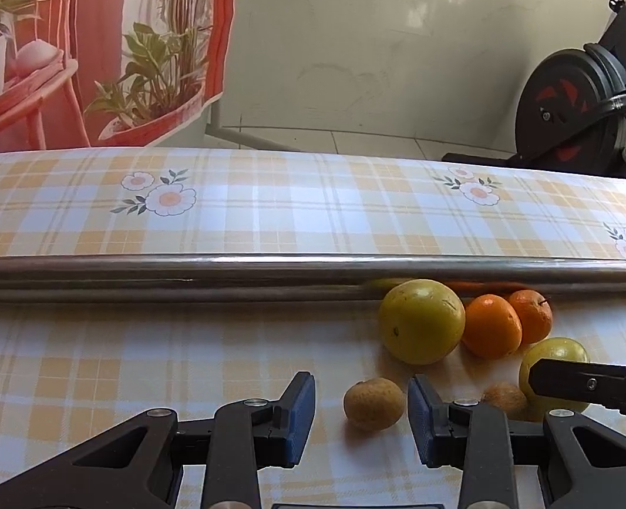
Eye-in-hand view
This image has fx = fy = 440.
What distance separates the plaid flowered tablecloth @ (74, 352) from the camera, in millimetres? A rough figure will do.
It's about 214mm away.
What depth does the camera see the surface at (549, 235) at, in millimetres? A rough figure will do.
It's roughly 353mm from the lens.
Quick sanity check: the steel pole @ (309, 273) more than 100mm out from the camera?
Yep
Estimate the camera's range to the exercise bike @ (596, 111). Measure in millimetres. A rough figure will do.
Somewhere near 924mm.
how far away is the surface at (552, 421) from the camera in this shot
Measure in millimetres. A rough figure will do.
Maybe 82mm.
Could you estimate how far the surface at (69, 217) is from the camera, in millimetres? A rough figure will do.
292mm or so.
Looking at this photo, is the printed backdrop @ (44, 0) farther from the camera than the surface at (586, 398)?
Yep
